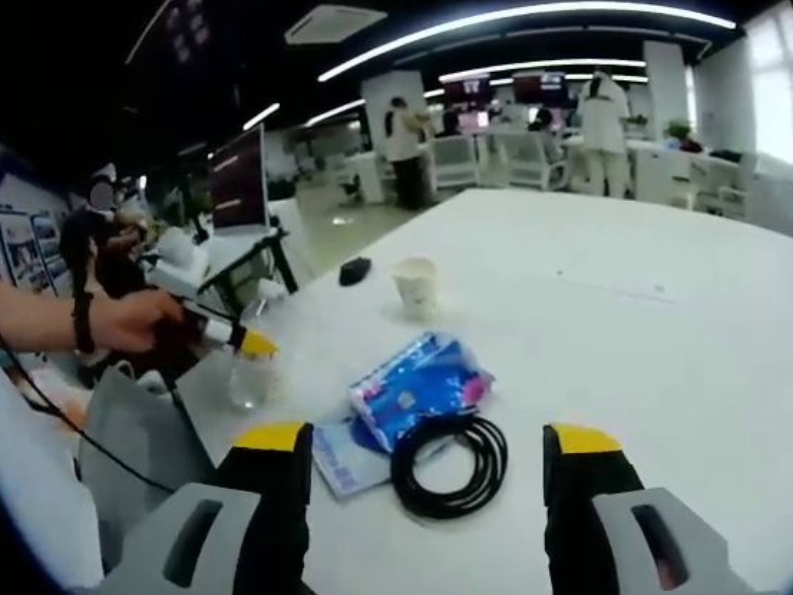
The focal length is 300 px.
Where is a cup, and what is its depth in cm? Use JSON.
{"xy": [423, 290], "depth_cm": 46.1}
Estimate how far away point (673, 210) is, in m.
0.727
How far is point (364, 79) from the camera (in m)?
4.475
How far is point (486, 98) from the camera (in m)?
3.099
